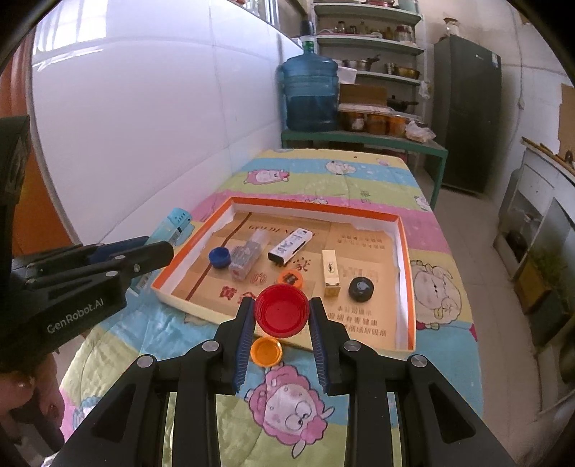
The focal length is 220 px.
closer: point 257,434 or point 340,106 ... point 257,434
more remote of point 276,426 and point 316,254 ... point 316,254
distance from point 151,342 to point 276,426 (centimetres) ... 16.9
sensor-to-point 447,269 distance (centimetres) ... 26.5
